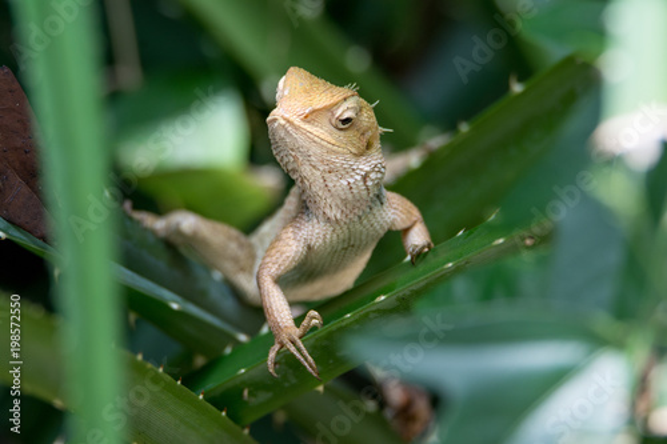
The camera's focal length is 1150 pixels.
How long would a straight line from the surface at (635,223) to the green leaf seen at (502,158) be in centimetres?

8.2 centimetres.

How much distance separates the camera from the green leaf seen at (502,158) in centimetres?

26.6 centimetres.

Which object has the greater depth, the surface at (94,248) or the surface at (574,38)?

The surface at (574,38).

